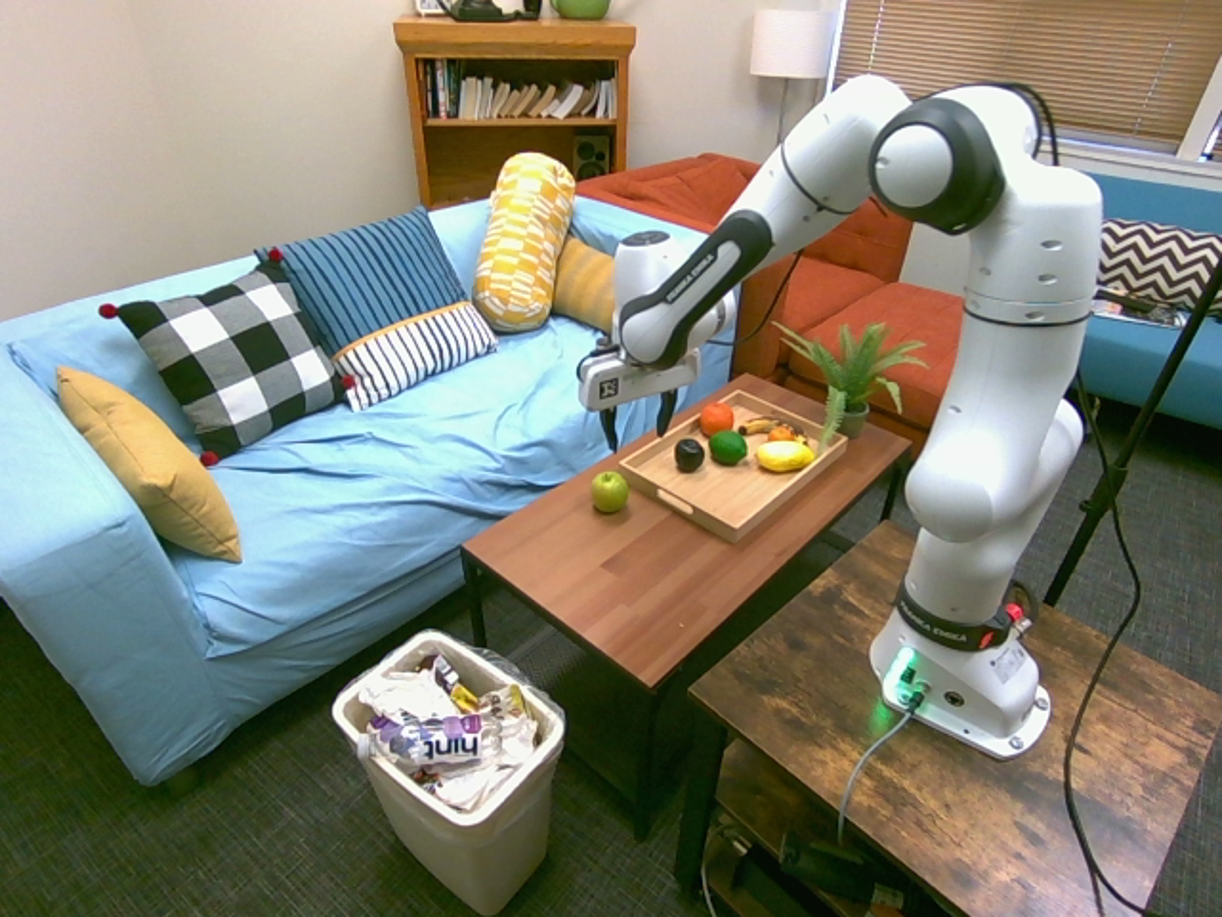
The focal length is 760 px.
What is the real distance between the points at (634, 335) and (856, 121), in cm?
34.8
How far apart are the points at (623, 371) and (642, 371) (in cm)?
3.6
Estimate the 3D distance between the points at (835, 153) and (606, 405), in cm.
50.9
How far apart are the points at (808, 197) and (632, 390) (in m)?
0.43
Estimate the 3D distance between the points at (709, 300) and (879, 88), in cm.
27.4
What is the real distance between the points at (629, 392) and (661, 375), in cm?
5.9
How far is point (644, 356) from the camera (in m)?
0.97
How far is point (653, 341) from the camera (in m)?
0.95
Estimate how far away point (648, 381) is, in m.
1.17
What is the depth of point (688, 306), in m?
0.91
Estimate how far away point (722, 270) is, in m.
0.86
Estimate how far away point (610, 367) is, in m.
1.12
